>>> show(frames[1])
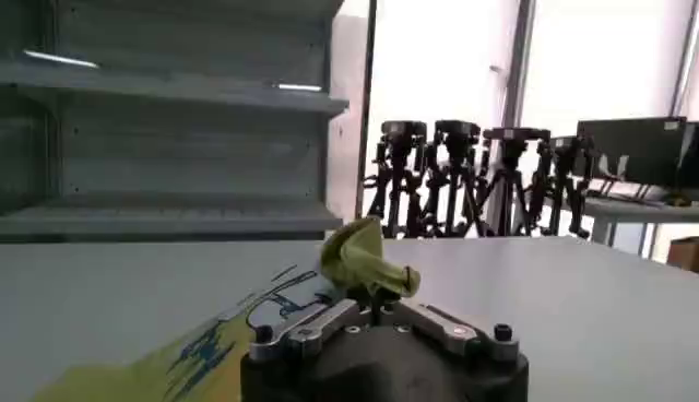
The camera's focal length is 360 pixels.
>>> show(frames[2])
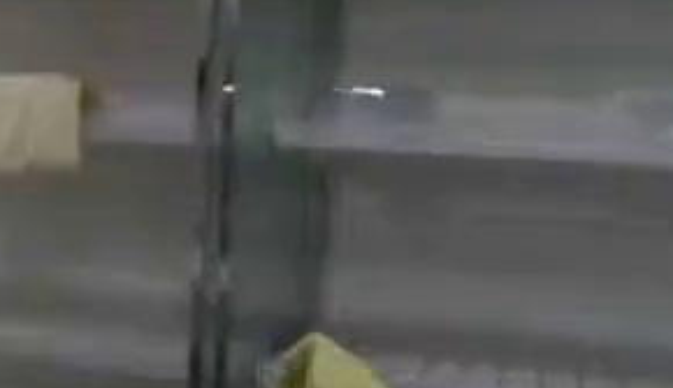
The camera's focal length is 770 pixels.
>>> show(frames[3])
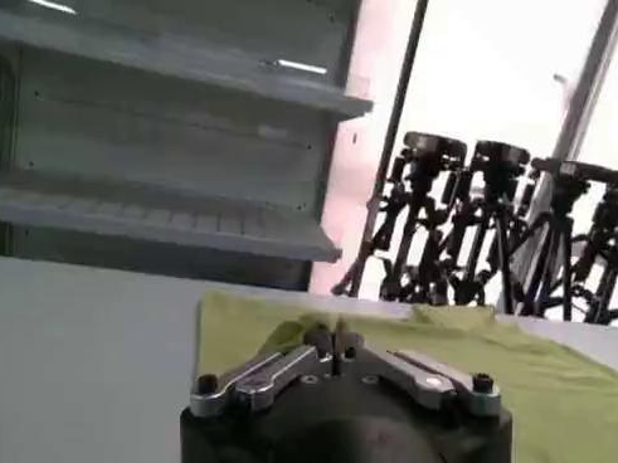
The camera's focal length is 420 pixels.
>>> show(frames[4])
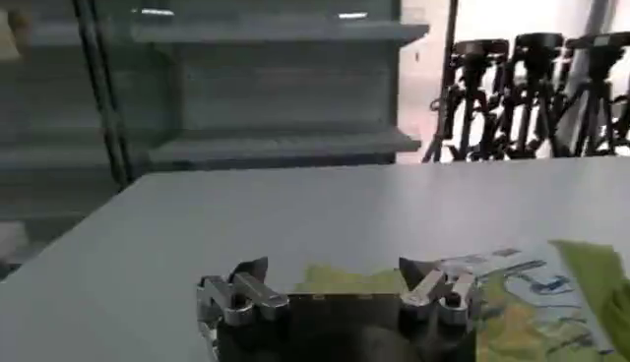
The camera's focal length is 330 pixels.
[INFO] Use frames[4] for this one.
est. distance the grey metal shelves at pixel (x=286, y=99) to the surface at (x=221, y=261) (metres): 1.11
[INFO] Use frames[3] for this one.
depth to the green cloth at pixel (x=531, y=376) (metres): 0.47
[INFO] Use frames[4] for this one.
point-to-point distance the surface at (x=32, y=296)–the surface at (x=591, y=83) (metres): 1.75
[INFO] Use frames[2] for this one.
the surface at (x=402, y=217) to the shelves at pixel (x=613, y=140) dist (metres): 0.50
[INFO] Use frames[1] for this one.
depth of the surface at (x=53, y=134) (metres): 1.16
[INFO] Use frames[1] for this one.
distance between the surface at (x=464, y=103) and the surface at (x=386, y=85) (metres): 0.46
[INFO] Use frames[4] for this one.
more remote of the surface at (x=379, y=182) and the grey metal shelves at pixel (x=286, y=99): grey metal shelves at pixel (x=286, y=99)
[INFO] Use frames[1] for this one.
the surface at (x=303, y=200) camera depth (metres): 1.40
